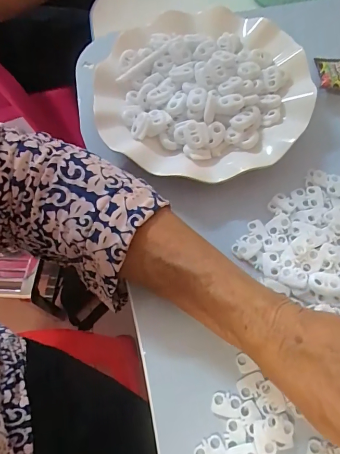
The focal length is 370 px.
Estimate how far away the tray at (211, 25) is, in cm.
31.6
